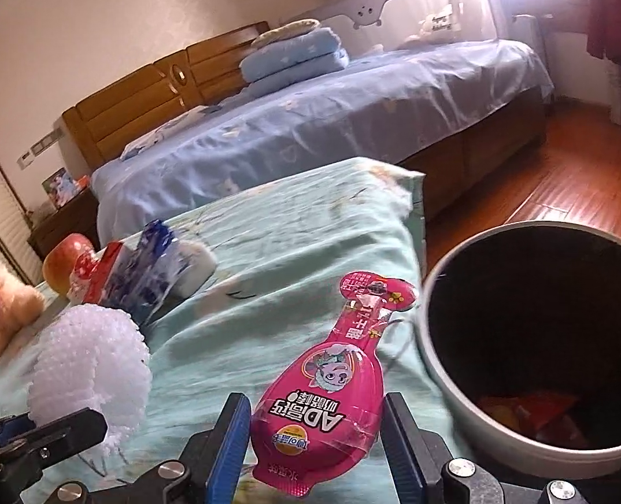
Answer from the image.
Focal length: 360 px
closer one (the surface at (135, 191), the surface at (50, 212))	surface at (135, 191)
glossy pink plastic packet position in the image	(322, 405)
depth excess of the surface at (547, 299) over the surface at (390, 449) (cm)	17
